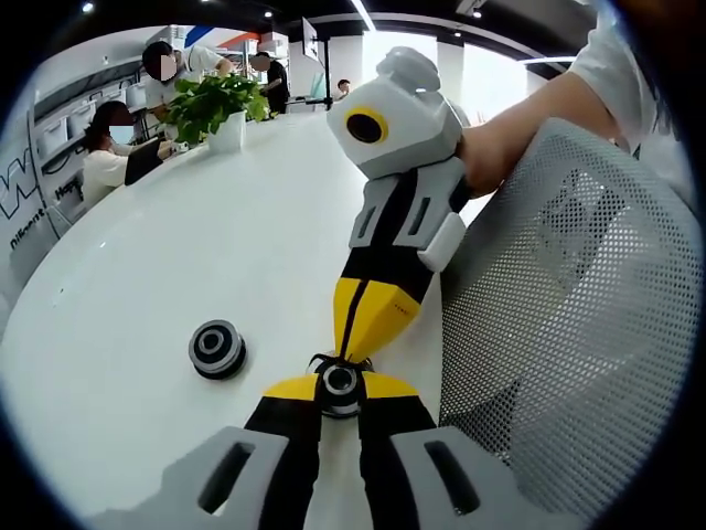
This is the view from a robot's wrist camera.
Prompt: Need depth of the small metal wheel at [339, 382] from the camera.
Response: It's about 0.124 m away.

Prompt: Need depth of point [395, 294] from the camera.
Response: It's about 0.111 m away.

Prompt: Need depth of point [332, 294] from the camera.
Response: It's about 0.193 m away.

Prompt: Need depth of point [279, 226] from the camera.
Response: It's about 0.268 m away.

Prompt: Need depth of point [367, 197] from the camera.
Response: It's about 0.171 m away.

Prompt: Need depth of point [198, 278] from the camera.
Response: It's about 0.204 m away.

